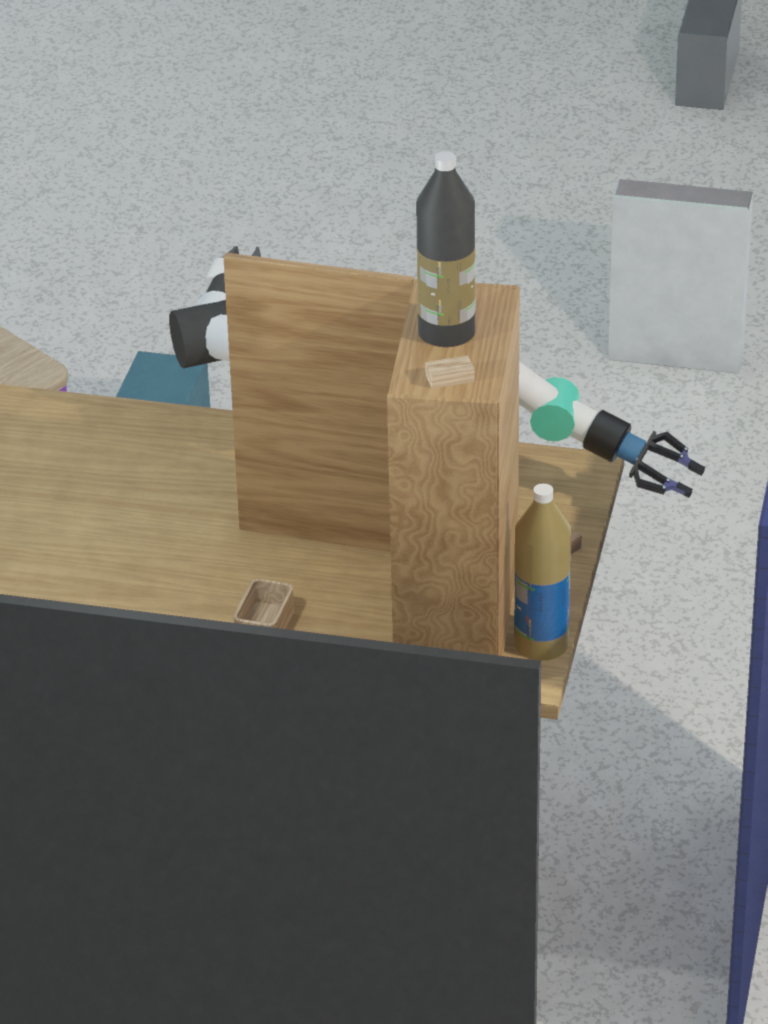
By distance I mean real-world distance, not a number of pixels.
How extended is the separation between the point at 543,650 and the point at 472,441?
475mm

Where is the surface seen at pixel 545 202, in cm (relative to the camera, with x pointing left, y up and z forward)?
(-38.8, 74.3, 770.1)

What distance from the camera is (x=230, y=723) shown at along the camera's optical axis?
4.899m

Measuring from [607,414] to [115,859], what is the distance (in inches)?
43.38

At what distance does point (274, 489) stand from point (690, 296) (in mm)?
1911

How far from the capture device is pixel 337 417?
206.20 inches

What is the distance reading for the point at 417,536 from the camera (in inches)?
194.46

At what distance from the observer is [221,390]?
7105mm

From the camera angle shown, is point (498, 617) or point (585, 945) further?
point (585, 945)

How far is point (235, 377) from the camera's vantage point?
17.200 ft

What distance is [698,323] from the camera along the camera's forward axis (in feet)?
23.147

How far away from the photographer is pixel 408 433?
15.821 feet

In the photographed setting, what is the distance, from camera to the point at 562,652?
16.925 ft

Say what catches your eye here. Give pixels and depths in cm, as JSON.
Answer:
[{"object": "block", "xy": [449, 372], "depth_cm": 479.4}]

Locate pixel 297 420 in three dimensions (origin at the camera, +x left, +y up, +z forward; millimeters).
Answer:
(142, 150, 5263)

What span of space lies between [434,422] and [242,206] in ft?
9.844

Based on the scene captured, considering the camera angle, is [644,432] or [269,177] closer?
[644,432]

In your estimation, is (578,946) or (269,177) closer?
(578,946)
